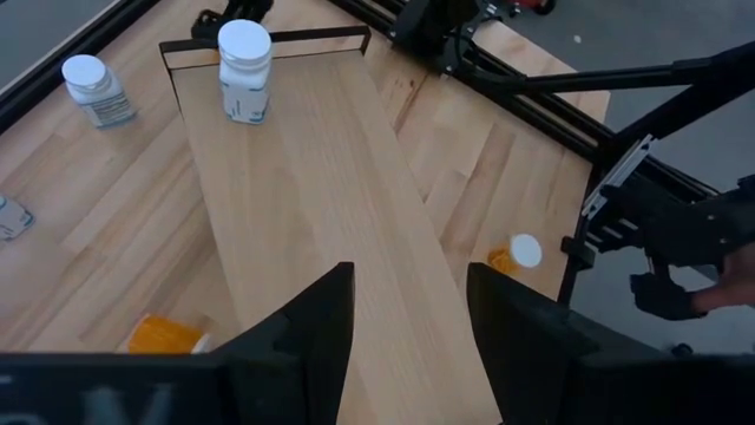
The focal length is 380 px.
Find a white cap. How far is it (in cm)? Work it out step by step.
Location: (525, 246)
Edge pixels: (526, 234), (526, 267)
Apparent span = 267 − 234 = 33 px
Real span ≈ 4.4 cm
Depth = focal length × real span / apparent span = 380 × 4.4 / 33 = 50.7 cm
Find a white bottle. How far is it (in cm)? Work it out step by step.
Location: (244, 45)
Edge pixels: (220, 71), (269, 71)
Apparent span = 269 − 220 = 49 px
Real span ≈ 3.9 cm
Depth = focal length × real span / apparent span = 380 × 3.9 / 49 = 30.2 cm
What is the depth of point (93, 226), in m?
0.429
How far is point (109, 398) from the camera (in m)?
0.034
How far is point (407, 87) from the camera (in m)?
0.616
